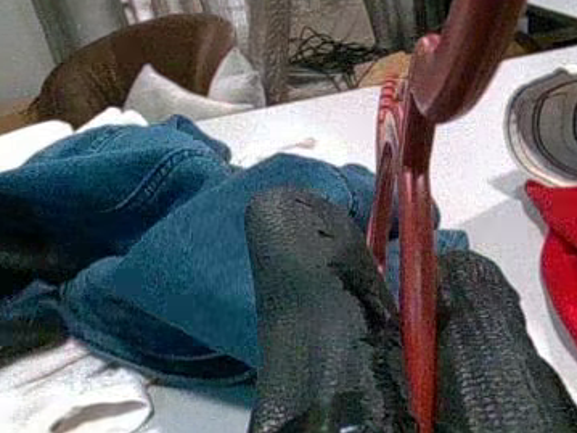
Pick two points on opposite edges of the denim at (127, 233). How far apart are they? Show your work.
Real size ≈ 13.2 cm
Edge pixels: (95, 351), (158, 124)
Apparent size = √((158 - 95)² + (351 - 124)²) = 236 px
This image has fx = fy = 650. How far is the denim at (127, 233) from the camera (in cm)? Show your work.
Distance = focal length · real size / apparent size = 650 · 13.2 / 236 = 36.4 cm
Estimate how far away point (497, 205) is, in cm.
48.6
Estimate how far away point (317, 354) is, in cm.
6.3
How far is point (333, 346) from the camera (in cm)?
6.4
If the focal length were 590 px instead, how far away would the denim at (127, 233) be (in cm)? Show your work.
Distance = focal length · real size / apparent size = 590 · 13.2 / 236 = 33.0 cm
